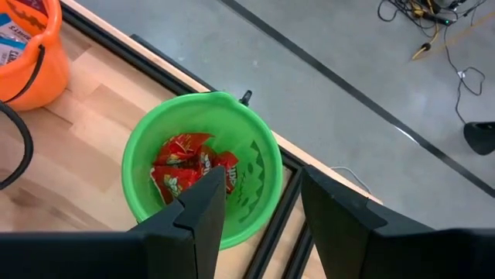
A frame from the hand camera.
Query: Excluding the object nearer the right edge of the view, which one remains, the orange pail located at 35,74 or the red packet located at 181,146?
Result: the orange pail
Query: From the camera, which is not to the left of the other, the orange pail located at 35,74 or the red packet located at 181,146?
Result: the red packet
Query: If someone viewed this photo upside down, would the red packet located at 181,146 look lower than the orange pail located at 35,74 to them?
Result: no
